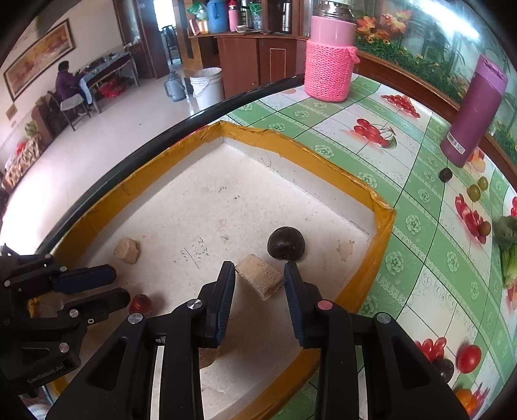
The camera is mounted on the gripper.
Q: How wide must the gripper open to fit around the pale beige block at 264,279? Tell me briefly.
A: 15 mm or so.
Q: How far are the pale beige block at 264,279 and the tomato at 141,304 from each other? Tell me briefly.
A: The distance is about 85 mm.
